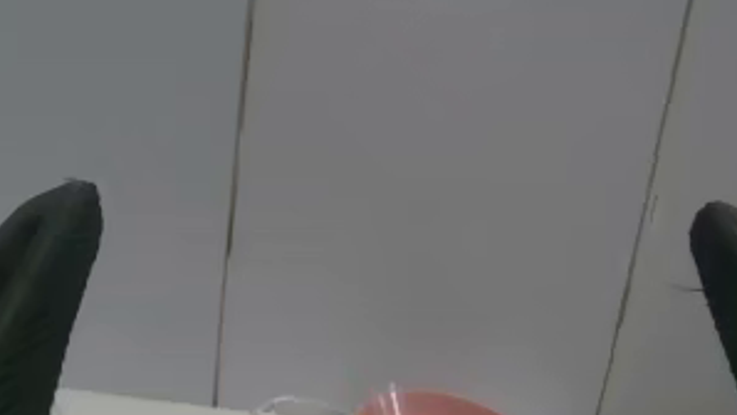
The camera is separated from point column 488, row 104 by 77.6 cm.
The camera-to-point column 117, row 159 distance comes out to 77.7 cm.
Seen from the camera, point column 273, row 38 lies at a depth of 75.6 cm.
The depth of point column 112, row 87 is 76.3 cm.
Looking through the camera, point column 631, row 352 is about 83.7 cm away.
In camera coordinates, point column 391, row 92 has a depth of 77.0 cm.
